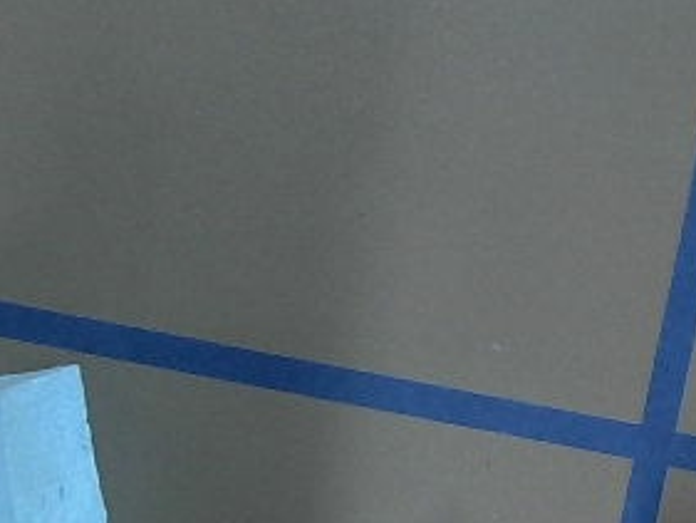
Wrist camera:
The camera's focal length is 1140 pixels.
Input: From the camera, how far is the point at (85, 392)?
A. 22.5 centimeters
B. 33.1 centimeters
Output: B.
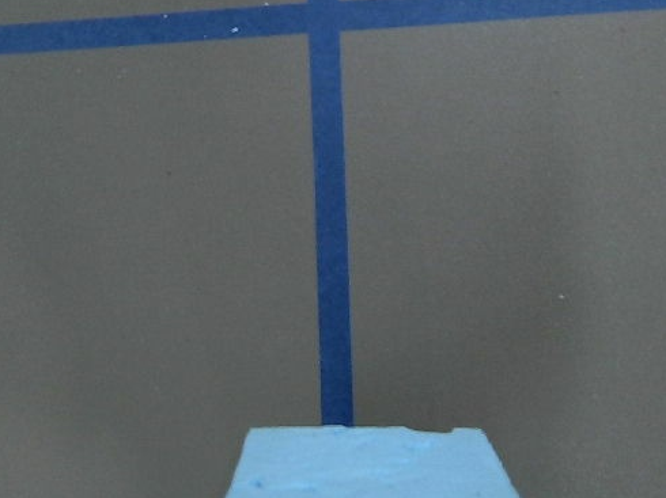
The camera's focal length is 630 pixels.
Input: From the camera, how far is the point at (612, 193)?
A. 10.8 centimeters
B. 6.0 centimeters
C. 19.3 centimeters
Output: C.
